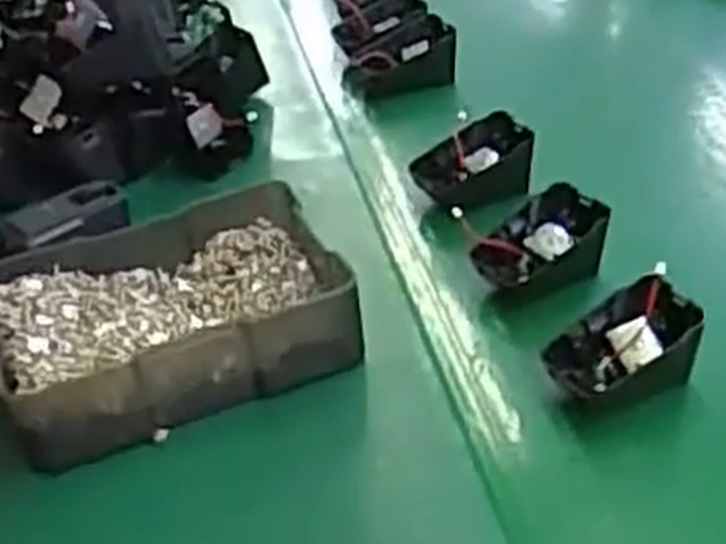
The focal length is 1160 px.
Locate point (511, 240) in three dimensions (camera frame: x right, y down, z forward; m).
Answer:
(0.077, -0.017, 0.598)

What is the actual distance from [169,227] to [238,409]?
0.117 metres

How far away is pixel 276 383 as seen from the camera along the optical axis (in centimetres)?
53.6

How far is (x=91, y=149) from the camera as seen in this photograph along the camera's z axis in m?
0.692

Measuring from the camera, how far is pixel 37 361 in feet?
1.719

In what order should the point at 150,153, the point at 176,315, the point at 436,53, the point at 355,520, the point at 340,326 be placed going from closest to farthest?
the point at 355,520 → the point at 340,326 → the point at 176,315 → the point at 150,153 → the point at 436,53

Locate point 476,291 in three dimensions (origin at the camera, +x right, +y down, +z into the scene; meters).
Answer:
(0.060, 0.010, 0.612)

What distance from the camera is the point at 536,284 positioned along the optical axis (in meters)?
0.588

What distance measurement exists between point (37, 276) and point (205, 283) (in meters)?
0.082

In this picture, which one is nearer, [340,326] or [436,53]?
[340,326]

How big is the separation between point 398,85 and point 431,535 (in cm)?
41.8

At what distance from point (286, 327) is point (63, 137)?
26.0 cm

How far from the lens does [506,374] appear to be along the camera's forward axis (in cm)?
58.0

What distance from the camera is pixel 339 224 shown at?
65.7 centimetres

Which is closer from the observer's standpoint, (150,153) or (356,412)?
(356,412)

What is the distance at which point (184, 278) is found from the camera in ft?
1.965

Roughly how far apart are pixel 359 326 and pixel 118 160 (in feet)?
0.806

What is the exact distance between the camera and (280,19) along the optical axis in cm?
89.9

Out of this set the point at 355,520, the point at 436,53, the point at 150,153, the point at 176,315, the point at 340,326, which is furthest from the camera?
the point at 436,53

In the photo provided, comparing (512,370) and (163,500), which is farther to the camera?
(512,370)

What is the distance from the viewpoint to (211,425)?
52.7cm

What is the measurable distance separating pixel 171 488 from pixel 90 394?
0.177 ft

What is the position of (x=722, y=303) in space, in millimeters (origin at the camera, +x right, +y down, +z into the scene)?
(443, 40, 1416)
